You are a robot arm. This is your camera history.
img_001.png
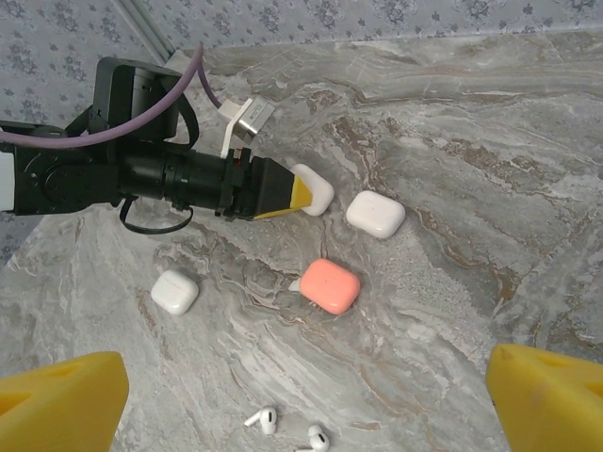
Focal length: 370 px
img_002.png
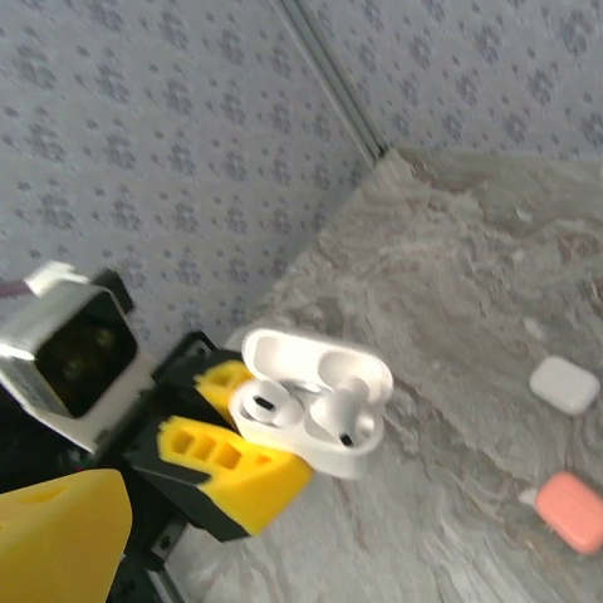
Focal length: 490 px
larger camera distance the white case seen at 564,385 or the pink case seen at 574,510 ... The white case.
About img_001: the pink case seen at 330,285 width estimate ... 6 cm.
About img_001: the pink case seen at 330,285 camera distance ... 36 cm.
